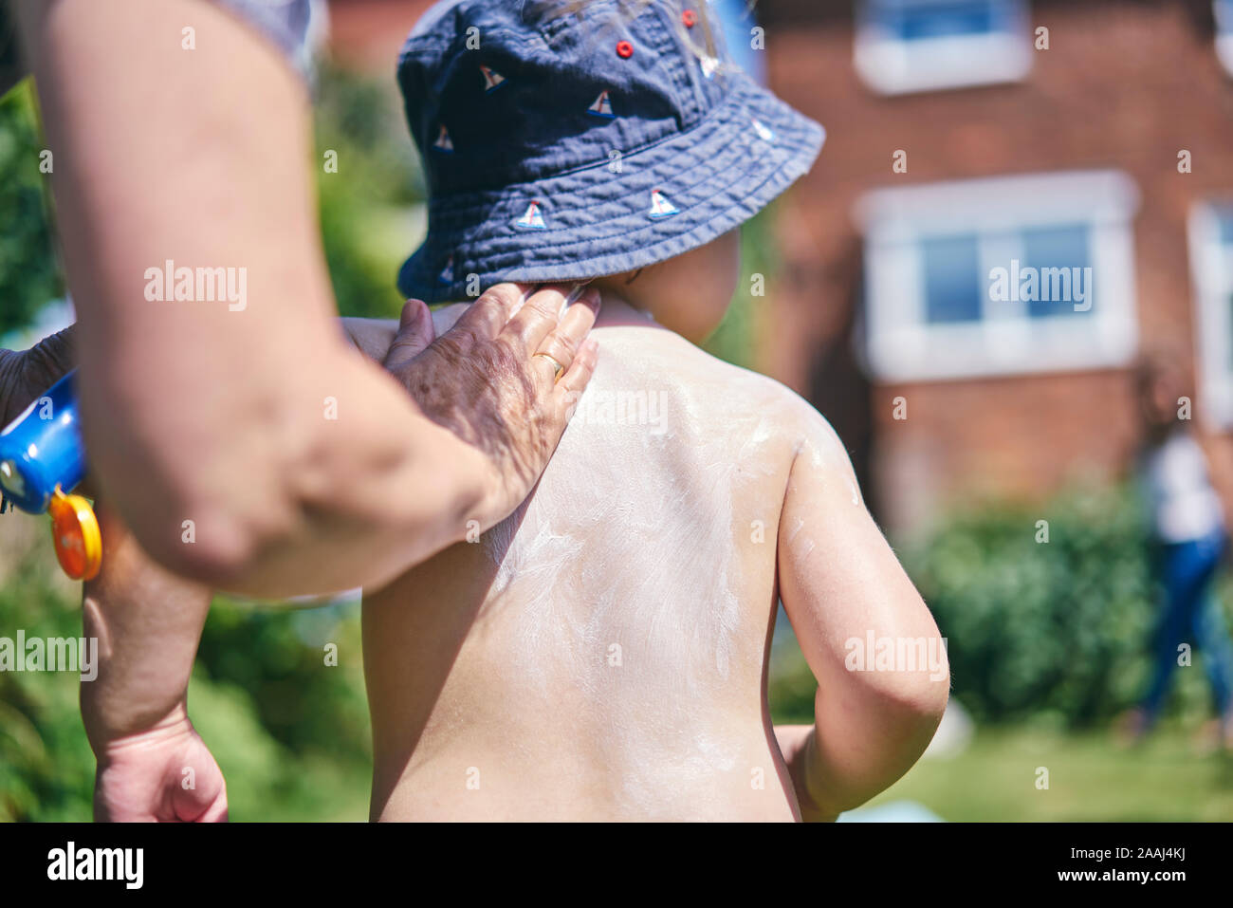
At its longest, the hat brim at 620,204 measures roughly 26.0 cm.
